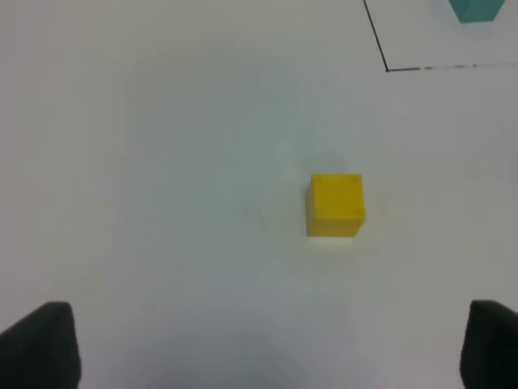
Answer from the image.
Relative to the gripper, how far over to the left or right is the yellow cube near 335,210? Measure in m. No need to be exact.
0.05 to the right
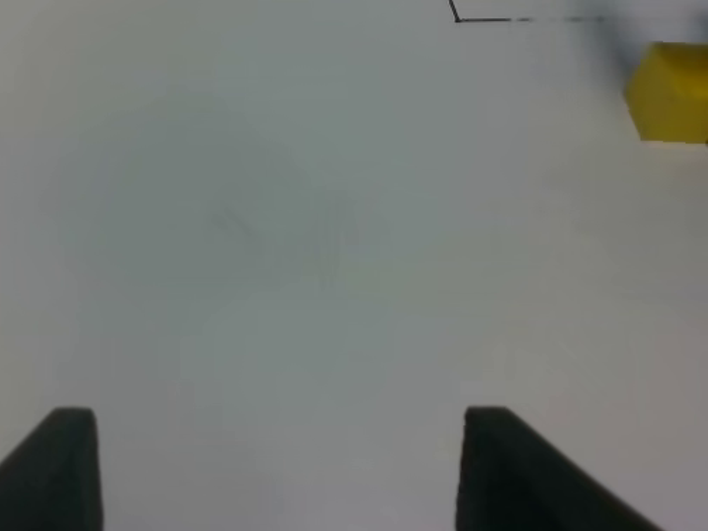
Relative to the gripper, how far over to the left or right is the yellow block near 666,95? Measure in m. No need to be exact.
0.22 to the right
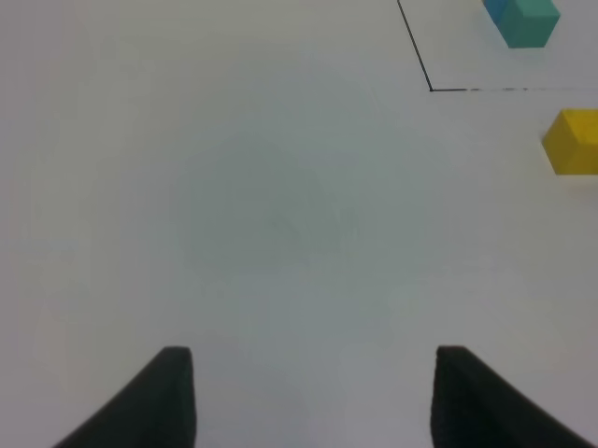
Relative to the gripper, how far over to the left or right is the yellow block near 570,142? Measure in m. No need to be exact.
0.22 to the right
